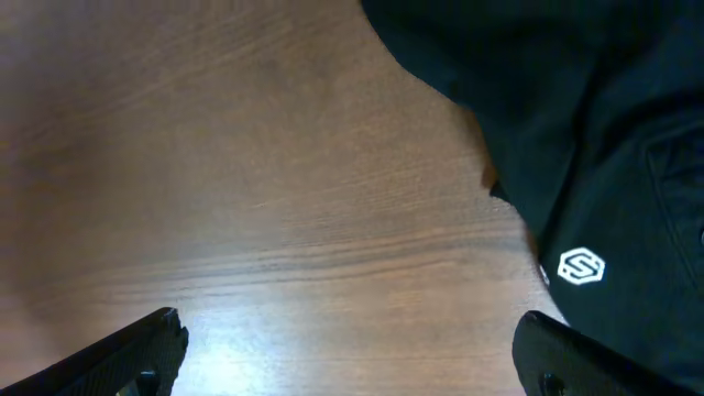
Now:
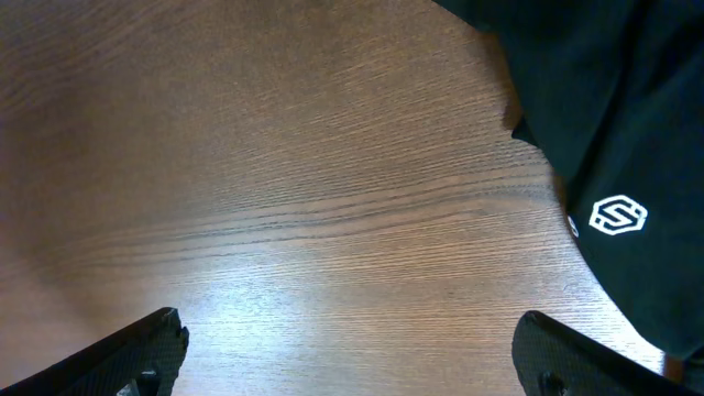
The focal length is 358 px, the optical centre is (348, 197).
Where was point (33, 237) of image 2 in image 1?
[32, 272]
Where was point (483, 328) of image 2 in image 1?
[468, 370]
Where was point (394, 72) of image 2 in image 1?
[388, 135]
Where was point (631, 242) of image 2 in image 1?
[594, 291]
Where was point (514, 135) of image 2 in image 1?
[491, 193]
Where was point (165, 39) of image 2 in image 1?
[186, 97]
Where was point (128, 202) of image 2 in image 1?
[133, 242]
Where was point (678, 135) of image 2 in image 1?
[622, 200]
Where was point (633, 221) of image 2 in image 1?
[593, 272]
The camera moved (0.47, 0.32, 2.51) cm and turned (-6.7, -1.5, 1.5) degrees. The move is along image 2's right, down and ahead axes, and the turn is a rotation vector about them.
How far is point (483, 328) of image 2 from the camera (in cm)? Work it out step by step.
Match in image 1: (468, 370)
Lens distortion: small
With the camera's turn undone = (468, 370) rotated by (6.7, 1.5, -1.5) degrees = (476, 319)
Parallax in y = 319 - 328 = -9 px, too small to triangulate
Depth by eye ≈ 24.5 cm
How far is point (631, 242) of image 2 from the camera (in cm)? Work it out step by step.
Match in image 1: (594, 291)
Lens distortion: small
With the camera's turn undone = (594, 291) rotated by (6.7, 1.5, -1.5) degrees = (604, 242)
Parallax in x = 604 - 631 = -27 px
Pixels from centre = 604 - 348 = 256 px
Depth = (focal length · move right - pixels from centre · move ahead) / parallax = (358 · 0.47 - 256 · 2.51) / (-27) = (168.26 - 642.56) / (-27) = -474.3 / (-27) = 17.6 cm
